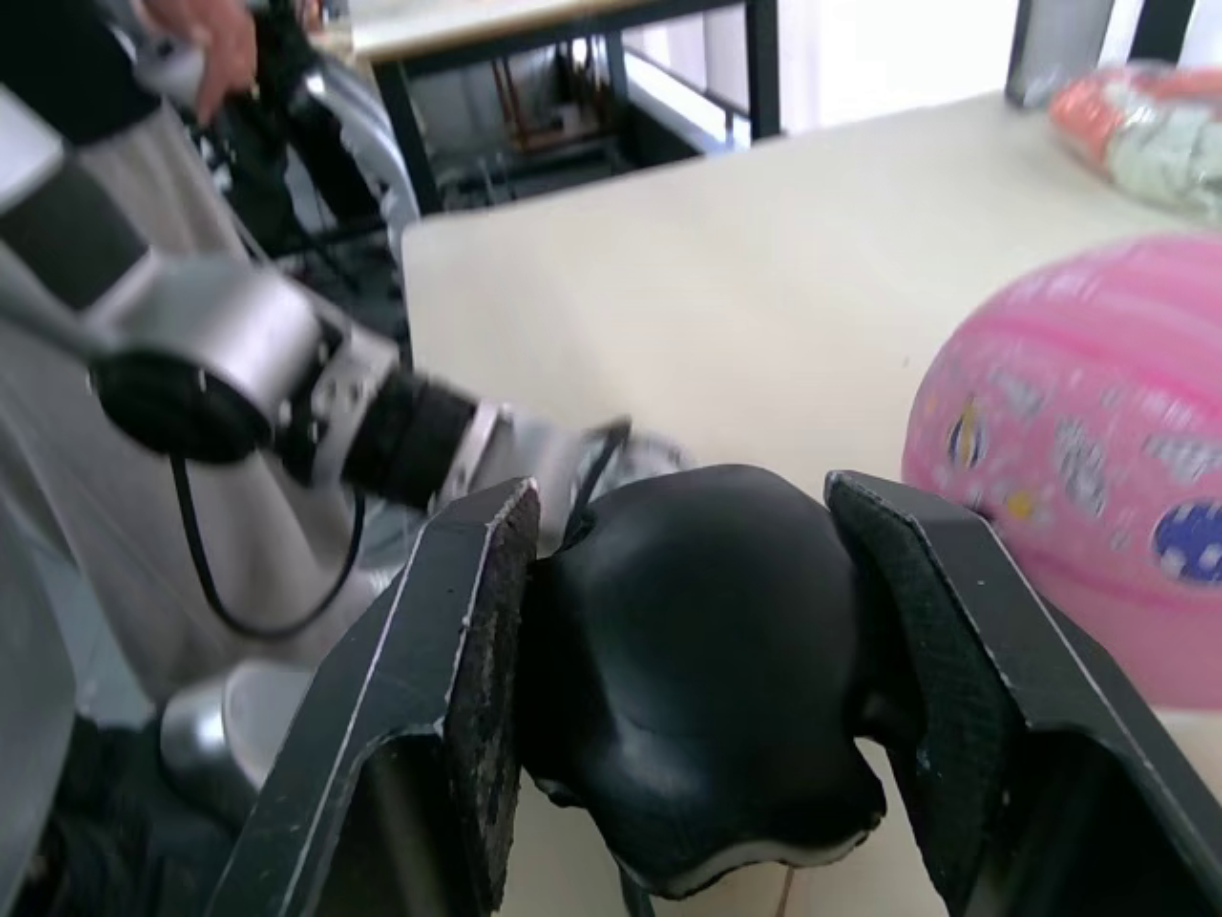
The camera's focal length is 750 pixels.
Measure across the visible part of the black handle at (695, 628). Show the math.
Real span ≈ 4.2 cm
Edge pixels: (659, 476), (752, 864)
Span in the image = sqrt((752 - 659)^2 + (864 - 476)^2) = 399 px
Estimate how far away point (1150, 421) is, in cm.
22.5
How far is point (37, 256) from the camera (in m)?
0.26
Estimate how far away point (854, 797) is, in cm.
6.8
